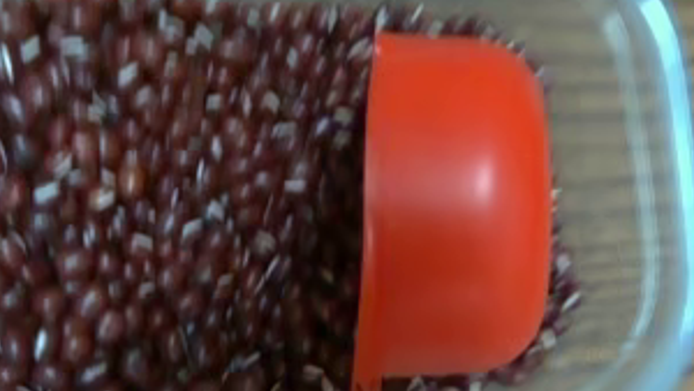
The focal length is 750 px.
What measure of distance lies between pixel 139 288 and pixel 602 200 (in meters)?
0.141

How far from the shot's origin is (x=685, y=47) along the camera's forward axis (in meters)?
0.238

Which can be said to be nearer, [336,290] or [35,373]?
[35,373]

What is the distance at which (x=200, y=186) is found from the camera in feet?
0.513

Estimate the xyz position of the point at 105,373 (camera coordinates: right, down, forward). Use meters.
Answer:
(-0.045, 0.034, 0.145)

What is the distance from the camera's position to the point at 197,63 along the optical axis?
6.34 inches

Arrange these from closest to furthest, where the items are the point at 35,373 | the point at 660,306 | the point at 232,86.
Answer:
the point at 35,373 → the point at 232,86 → the point at 660,306

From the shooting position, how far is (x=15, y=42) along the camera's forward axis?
149 mm

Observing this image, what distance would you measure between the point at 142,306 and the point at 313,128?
0.051 m

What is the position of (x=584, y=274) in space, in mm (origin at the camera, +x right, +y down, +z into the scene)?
(71, 23, 220)

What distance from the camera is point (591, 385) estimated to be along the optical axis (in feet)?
0.707

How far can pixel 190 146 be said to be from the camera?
0.157m

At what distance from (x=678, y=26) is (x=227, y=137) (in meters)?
0.160

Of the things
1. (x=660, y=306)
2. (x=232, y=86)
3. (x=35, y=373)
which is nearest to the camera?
(x=35, y=373)

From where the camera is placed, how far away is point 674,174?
23.1cm

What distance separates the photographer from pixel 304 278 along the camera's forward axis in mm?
160

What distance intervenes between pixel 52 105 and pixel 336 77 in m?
0.059

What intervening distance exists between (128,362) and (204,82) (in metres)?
0.059

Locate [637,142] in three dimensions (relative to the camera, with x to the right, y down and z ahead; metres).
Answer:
(0.091, -0.017, 0.229)

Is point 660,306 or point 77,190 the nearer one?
point 77,190

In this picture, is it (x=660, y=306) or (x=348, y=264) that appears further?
(x=660, y=306)

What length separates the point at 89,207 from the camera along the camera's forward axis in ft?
0.489
